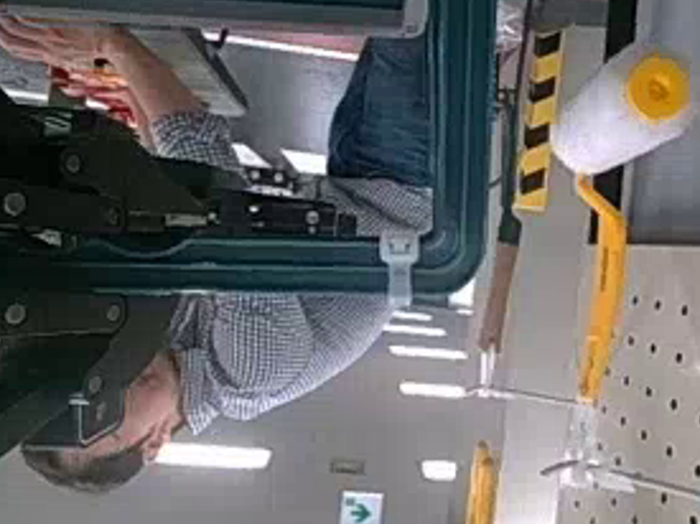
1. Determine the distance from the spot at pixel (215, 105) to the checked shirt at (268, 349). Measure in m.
I get 0.676 metres.
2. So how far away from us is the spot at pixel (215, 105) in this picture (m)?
Estimated at 1.294 metres.
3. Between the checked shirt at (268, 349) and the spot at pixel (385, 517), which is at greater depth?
The more distant is the spot at pixel (385, 517).
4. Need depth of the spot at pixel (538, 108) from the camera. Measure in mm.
2138 millimetres from the camera.
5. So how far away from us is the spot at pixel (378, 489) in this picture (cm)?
342.4 centimetres from the camera.
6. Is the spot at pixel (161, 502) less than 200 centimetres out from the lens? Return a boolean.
False
